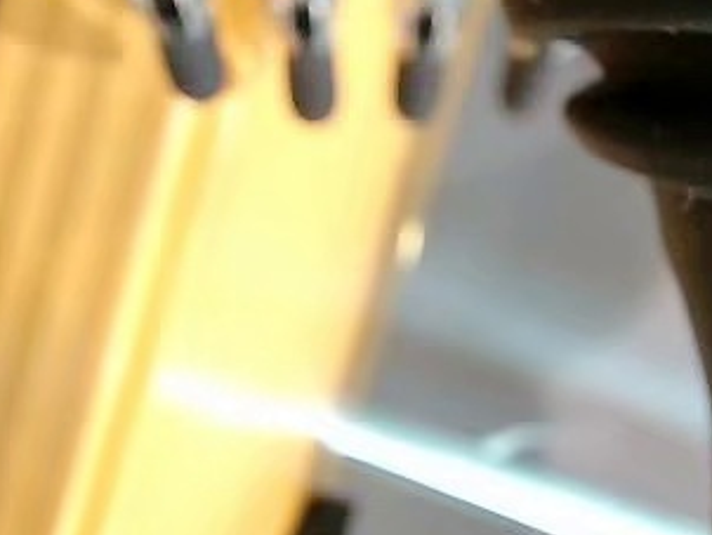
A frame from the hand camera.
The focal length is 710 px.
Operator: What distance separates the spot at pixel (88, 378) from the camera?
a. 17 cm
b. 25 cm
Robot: a
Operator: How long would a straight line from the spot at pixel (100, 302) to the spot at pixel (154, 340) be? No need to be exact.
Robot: 2 cm.
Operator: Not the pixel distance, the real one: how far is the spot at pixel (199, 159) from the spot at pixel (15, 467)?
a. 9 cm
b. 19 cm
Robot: a
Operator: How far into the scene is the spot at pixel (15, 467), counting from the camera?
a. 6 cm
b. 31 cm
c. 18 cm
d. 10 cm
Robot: c
